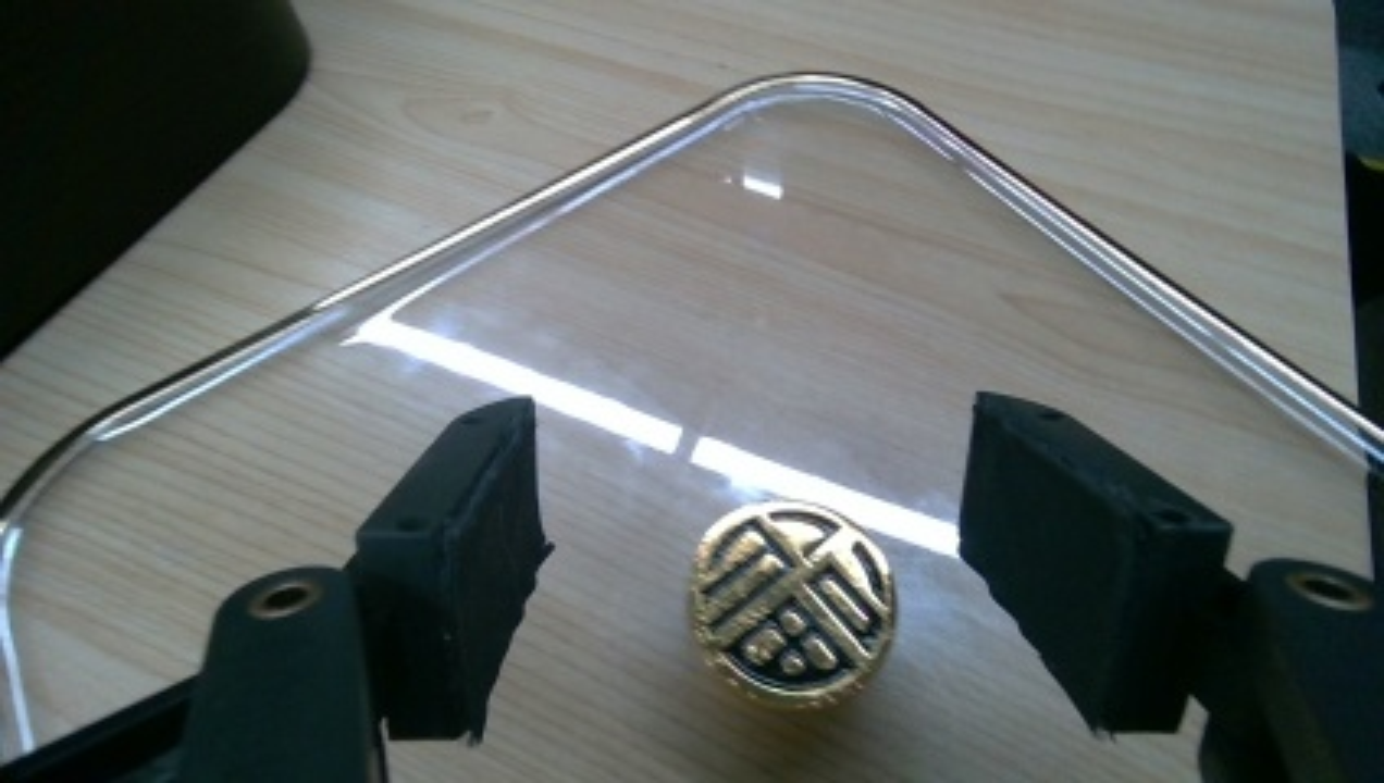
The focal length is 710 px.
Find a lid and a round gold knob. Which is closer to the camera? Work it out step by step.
Lid: at (785, 278), depth ≈ 18.0 cm
Round gold knob: at (794, 601), depth ≈ 11.7 cm
Comparison: 11.7 < 18.0
Answer: round gold knob
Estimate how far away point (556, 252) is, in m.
0.184
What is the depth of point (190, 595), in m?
0.140
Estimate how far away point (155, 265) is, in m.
0.181
